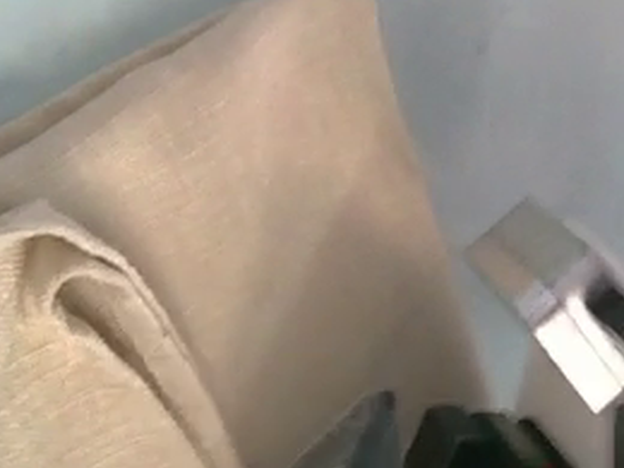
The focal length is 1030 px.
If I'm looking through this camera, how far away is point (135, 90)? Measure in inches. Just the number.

9.0

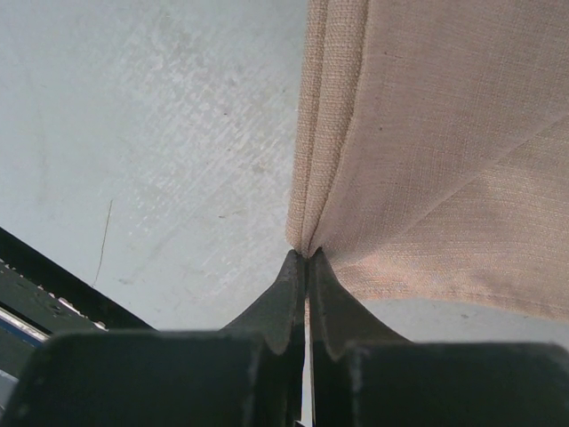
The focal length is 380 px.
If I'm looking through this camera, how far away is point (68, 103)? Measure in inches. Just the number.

7.3

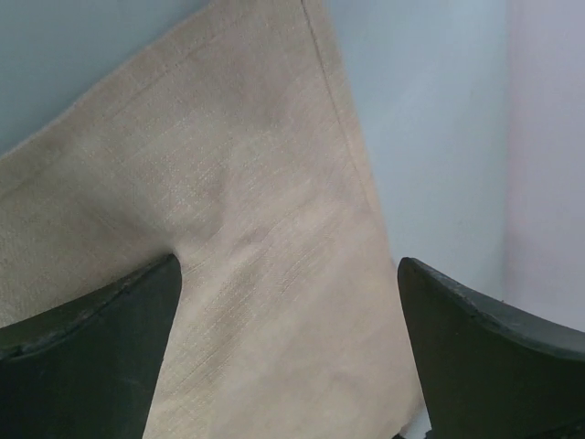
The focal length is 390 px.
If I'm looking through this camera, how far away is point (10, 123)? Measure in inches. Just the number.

4.0

